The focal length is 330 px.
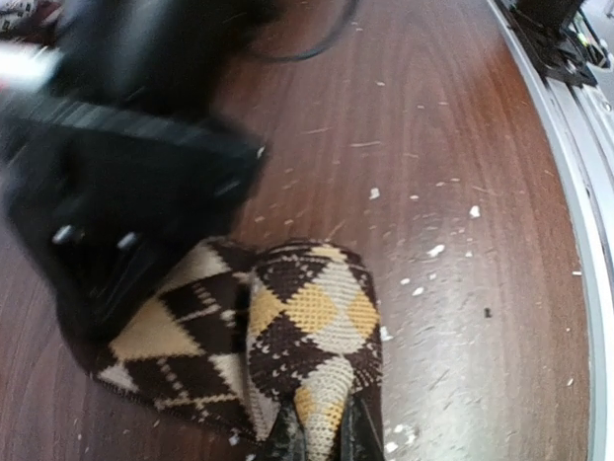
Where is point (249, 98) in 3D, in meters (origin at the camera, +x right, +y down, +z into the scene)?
(-0.037, -0.084, 0.198)

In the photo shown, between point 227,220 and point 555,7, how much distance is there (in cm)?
35.0

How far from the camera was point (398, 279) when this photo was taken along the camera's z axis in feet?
0.457

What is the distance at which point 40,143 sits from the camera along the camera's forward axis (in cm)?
4.6

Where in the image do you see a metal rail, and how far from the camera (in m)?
(586, 192), 0.156 m

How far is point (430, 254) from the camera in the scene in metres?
0.144

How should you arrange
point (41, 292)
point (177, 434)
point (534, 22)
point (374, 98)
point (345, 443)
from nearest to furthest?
point (345, 443), point (177, 434), point (41, 292), point (374, 98), point (534, 22)

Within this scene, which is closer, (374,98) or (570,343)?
(570,343)

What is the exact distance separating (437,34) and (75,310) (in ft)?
1.013

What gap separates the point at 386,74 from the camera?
20.5 centimetres

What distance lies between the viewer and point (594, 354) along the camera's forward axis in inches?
4.45

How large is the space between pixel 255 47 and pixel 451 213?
18.7 cm

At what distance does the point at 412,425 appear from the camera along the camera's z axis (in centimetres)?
11.0

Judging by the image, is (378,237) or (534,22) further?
(534,22)

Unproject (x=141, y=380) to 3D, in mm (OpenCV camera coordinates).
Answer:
(-63, 56, 106)

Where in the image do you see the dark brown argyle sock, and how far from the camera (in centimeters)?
[310,315], 9.2 centimeters

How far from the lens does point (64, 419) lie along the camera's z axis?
0.368 feet

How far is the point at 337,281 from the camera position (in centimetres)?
9.9

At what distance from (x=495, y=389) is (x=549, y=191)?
0.119 metres
